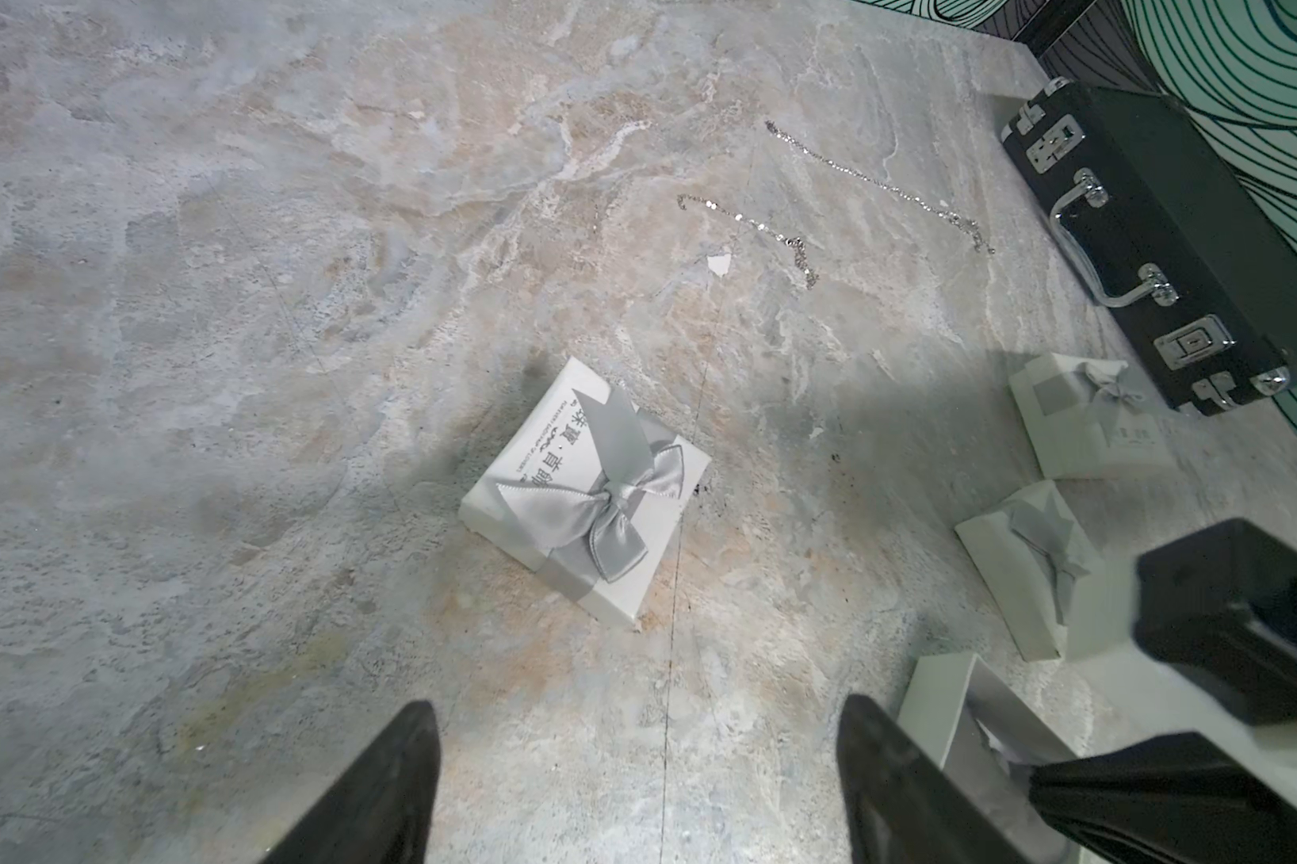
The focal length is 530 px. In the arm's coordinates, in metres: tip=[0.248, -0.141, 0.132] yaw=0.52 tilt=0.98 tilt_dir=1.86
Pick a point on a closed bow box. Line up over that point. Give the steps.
Closed bow box: at (587, 487)
Where the gripper would land: (530, 708)
Offset right in the image ≈ 0.009 m
Offset up in the image ≈ 0.071 m
Image right, in the arm's axes = (cos(yaw), sin(yaw)) = (cos(0.52), sin(0.52)) = (0.868, 0.497)
Image up, in the arm's axes = (-sin(yaw), cos(yaw)) = (-0.497, 0.868)
Move = offset right · image right + offset up · image up = 0.009 · (0.868, 0.497) + 0.071 · (-0.497, 0.868) = (-0.027, 0.066) m
New position = tip + move = (0.248, -0.141) + (-0.027, 0.066) = (0.221, -0.075) m
Length of the move = √((-0.027)² + 0.066²) = 0.071 m
Lined up already (within 0.02 m)? 0.071 ≥ 0.02, so no
